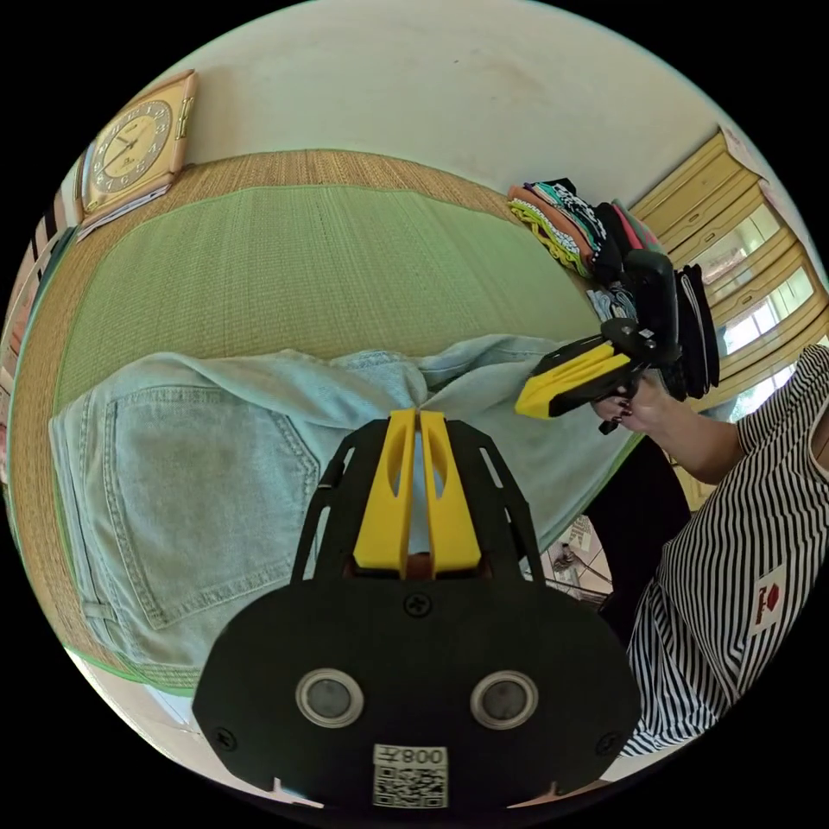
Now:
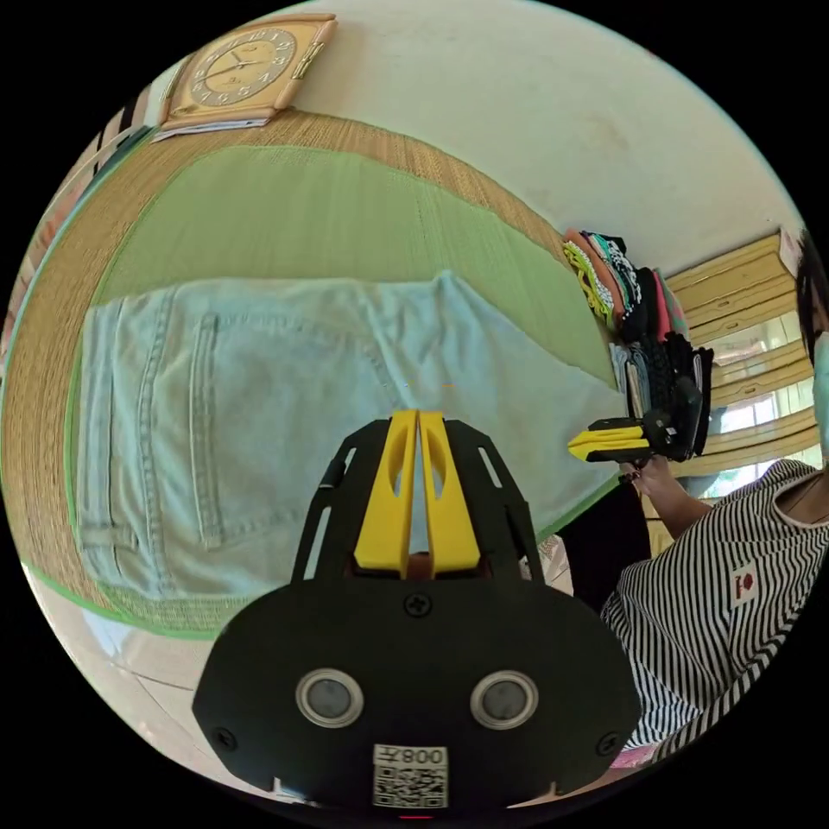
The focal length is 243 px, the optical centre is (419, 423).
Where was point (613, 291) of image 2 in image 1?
[574, 235]
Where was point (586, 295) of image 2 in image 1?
[547, 248]
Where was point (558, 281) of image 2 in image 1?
[508, 241]
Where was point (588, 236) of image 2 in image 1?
[532, 187]
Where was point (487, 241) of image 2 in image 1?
[408, 222]
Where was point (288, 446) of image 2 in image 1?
[203, 516]
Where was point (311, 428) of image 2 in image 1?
[219, 494]
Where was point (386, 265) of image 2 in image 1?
[284, 287]
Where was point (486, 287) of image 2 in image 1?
[413, 270]
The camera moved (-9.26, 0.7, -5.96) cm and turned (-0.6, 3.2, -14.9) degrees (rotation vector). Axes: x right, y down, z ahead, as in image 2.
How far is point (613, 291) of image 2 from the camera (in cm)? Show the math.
Same point in image 1: (574, 235)
Lens distortion: too large to triangulate
Estimated depth ≈ 64.7 cm
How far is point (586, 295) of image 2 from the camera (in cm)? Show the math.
Same point in image 1: (547, 248)
Lens distortion: too large to triangulate
Estimated depth ≈ 72.2 cm
